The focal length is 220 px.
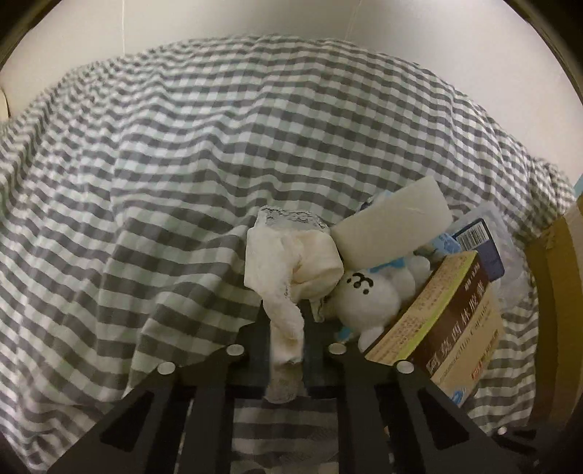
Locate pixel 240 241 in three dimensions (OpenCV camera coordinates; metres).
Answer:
(-0.027, -0.003, 0.132)

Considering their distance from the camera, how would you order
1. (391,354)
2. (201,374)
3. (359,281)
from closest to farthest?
(201,374), (391,354), (359,281)

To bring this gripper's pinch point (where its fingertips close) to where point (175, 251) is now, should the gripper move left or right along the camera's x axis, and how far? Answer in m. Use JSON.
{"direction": "left", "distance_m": 0.064}

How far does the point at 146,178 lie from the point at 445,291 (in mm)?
208

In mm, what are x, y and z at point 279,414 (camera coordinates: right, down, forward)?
(-3, 87, 93)

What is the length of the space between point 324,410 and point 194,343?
0.255 feet

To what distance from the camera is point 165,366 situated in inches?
2.58

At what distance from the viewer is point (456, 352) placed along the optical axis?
0.258 feet

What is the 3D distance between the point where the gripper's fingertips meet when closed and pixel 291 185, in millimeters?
88

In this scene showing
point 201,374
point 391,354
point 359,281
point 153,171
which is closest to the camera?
point 201,374

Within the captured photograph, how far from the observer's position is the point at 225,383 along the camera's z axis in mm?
61

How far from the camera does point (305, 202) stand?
0.527ft

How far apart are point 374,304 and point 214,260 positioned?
0.091 meters

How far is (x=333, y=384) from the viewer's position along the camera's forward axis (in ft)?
0.211

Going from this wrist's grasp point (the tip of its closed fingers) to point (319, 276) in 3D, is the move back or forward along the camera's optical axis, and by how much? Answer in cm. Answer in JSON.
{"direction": "back", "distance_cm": 2.3}

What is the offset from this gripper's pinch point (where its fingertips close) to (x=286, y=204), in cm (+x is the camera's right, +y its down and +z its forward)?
(0.1, -6.5, 2.8)

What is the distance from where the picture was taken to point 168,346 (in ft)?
0.302

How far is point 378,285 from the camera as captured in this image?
0.109 m

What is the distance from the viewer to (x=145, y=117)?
150 millimetres

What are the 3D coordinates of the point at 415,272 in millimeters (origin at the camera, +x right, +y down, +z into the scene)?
(73, 14, 111)

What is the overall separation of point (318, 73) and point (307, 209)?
0.130m

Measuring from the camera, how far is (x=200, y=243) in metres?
0.128

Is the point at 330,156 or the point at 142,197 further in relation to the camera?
the point at 330,156

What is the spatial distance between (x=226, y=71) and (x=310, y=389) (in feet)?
0.814

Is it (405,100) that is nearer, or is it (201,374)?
(201,374)

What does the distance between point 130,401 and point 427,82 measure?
0.326m

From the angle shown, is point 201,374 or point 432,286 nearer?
point 201,374
